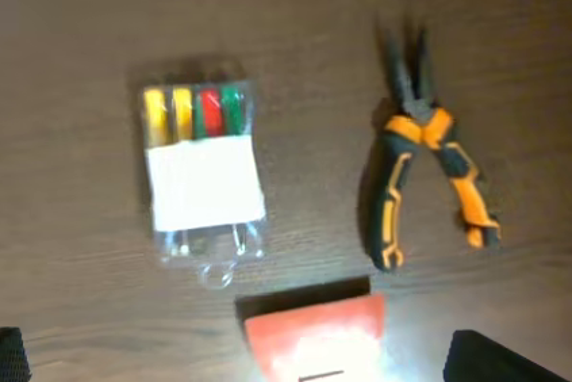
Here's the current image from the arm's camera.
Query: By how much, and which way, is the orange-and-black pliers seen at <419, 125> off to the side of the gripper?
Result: 12.1 centimeters to the right
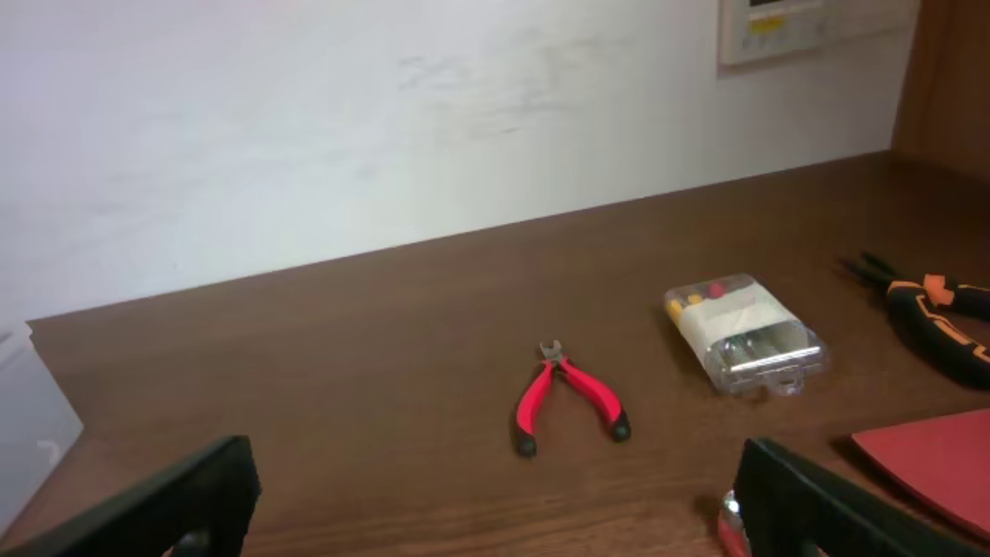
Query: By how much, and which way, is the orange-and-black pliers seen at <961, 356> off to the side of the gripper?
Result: 28.4 centimeters to the right
